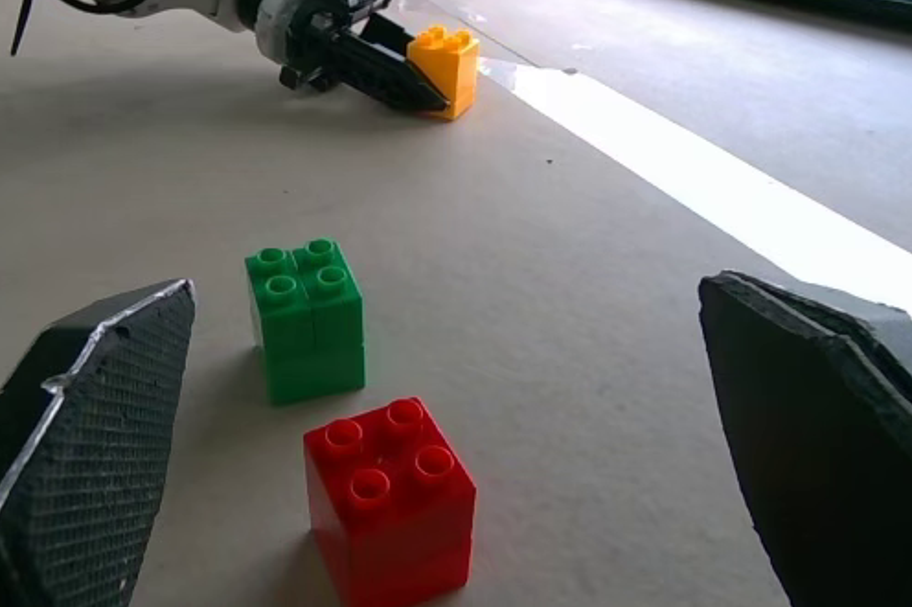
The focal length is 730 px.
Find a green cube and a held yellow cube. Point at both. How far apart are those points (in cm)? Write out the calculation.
Green cube: at (306, 317), depth ≈ 21.5 cm
Held yellow cube: at (447, 68), depth ≈ 38.7 cm
Gap in the image plane ≈ 12.2 cm
Depth gap = 38.7 - 21.5 = 17.2 cm
Straight-line distance = sqrt(gap in the image plane^2 + depth gap^2) = sqrt(12.2^2 + 17.2^2) = 21.1 cm
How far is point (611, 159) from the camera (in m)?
0.364
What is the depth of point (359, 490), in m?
0.160
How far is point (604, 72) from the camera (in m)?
0.461
